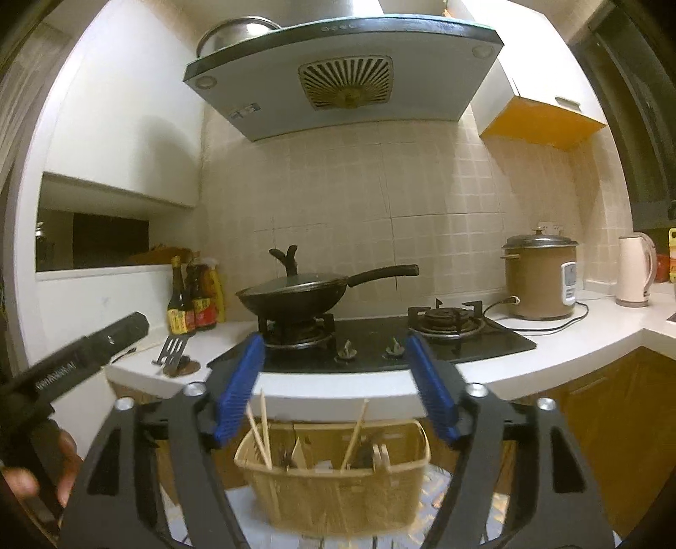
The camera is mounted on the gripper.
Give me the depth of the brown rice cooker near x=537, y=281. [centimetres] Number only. 57.5
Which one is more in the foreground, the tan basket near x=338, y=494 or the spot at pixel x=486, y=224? tan basket near x=338, y=494
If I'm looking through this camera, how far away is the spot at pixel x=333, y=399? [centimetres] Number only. 37.7
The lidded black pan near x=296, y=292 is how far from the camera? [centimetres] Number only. 57.7
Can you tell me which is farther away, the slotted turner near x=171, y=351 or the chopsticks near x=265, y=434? slotted turner
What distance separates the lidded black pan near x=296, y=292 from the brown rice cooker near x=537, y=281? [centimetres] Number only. 65.5
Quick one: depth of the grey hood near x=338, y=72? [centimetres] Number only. 61.9
